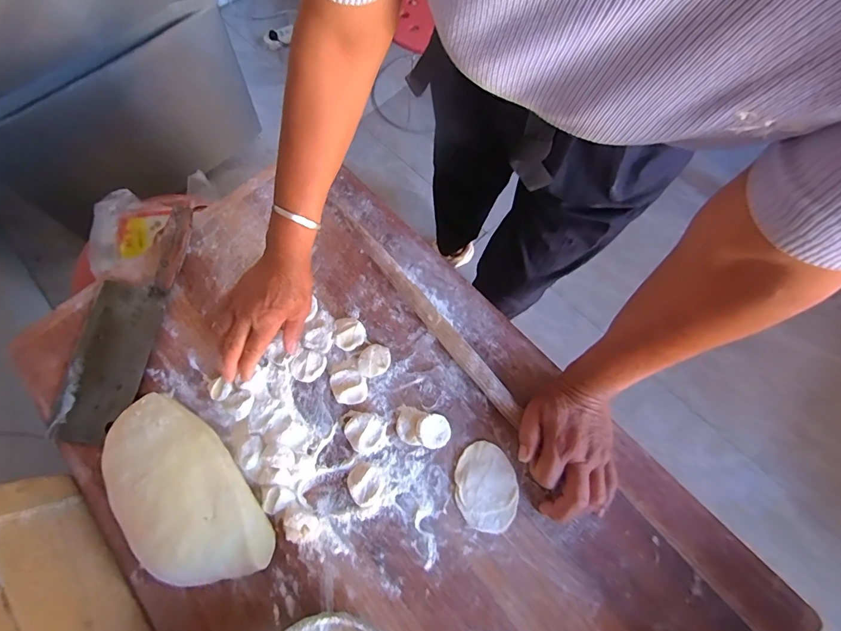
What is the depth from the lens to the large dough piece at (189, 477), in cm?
42.6
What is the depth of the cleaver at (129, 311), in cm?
51.0
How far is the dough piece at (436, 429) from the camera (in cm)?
45.8
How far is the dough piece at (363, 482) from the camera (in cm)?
44.0
